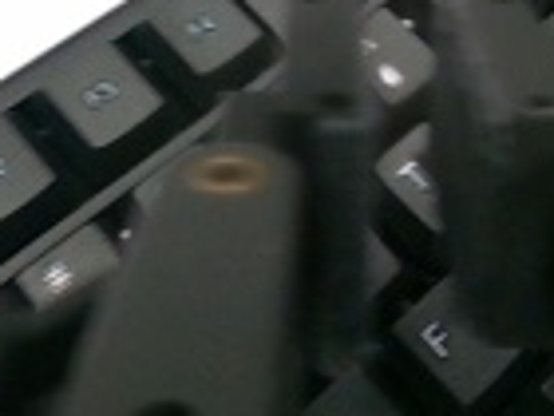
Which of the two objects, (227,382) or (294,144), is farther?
(294,144)

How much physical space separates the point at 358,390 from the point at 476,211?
0.037m

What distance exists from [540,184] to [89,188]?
0.069 meters

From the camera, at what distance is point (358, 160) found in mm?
84

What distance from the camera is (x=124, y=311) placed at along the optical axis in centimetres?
6.4

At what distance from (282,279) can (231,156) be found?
0.058ft

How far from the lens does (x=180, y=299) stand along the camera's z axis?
2.54 inches

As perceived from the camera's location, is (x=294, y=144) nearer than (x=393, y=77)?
Yes

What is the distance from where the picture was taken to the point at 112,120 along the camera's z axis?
125 mm

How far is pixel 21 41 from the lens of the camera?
0.154m

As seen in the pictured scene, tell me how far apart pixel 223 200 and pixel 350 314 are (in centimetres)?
2.3

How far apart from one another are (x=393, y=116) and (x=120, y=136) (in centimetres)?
3.9

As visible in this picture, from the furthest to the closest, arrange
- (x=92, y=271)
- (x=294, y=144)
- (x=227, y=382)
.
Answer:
1. (x=92, y=271)
2. (x=294, y=144)
3. (x=227, y=382)

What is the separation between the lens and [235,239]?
0.230 ft

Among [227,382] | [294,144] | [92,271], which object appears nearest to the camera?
[227,382]

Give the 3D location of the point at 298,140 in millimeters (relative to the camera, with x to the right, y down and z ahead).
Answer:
(2, -7, 85)

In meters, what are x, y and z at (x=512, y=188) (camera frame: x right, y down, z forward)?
(0.023, -0.002, 0.082)

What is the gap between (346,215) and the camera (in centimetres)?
8.6

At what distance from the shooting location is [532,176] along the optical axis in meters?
0.082

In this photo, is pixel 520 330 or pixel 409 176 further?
pixel 409 176

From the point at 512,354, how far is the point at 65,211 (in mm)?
65

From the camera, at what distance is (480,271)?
0.288ft

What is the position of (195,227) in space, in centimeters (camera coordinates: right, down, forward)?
(-0.7, 0.1, 7.2)
